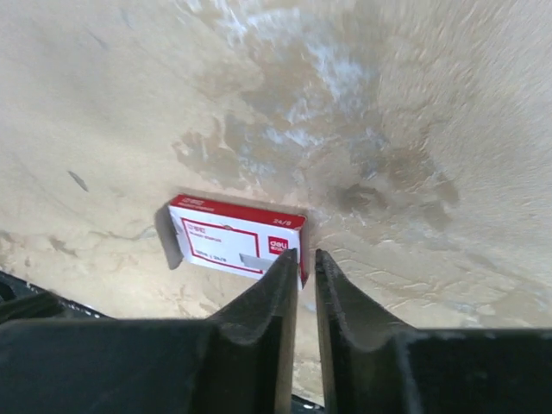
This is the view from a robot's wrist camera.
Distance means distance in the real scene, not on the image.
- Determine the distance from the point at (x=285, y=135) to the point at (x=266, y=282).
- 2.7 inches
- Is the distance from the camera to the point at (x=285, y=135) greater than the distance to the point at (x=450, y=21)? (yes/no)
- Yes
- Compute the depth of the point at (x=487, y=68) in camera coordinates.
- 4.4 inches
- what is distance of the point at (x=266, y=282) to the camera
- 4.2 inches
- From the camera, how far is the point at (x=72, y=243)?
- 10.6 inches
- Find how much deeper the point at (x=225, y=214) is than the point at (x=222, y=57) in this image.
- 1.4 inches
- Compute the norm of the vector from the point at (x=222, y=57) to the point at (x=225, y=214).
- 2.7 inches
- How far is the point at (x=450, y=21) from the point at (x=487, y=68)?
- 0.7 inches
